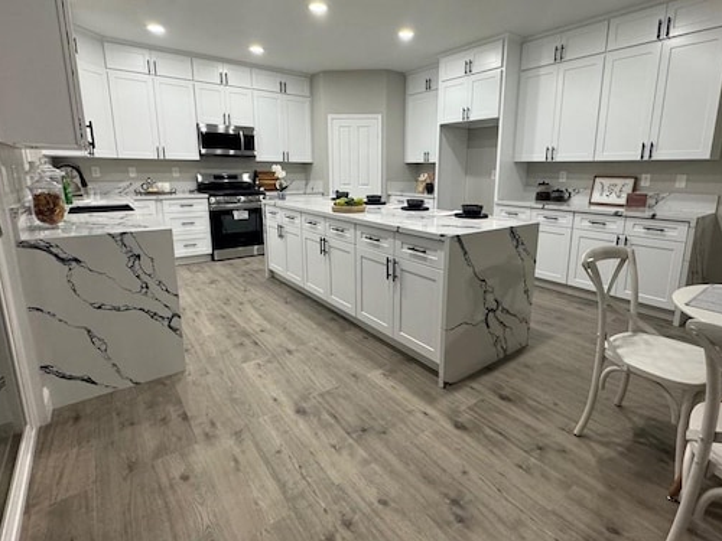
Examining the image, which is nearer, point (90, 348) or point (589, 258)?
point (589, 258)

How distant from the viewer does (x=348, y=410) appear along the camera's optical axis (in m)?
1.97

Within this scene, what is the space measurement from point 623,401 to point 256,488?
6.13ft

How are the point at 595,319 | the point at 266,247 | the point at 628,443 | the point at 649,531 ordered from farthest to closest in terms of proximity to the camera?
the point at 266,247 > the point at 595,319 > the point at 628,443 > the point at 649,531

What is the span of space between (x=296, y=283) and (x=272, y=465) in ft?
6.82

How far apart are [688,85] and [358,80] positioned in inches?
160

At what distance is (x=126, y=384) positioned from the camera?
223cm

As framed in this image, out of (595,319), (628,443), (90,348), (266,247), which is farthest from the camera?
(266,247)

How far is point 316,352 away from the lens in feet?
8.39

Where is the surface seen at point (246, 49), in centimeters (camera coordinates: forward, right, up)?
(450, -142, 279)

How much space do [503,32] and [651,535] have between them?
14.0 ft

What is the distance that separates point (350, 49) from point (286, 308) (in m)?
3.32

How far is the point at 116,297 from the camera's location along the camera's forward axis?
2.11m

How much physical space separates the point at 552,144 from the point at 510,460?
11.2ft

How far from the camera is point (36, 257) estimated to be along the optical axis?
190cm

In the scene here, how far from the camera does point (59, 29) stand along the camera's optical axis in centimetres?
166

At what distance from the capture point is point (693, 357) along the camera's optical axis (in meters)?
1.44

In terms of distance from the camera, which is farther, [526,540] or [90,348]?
[90,348]

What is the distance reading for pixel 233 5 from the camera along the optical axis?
10.7 feet

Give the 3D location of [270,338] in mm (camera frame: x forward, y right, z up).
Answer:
(2782, -640, -477)

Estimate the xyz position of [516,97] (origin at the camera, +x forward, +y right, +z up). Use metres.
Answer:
(3.93, 1.81, 2.02)

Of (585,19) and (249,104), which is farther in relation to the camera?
(249,104)

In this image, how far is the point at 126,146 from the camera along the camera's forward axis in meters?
4.61
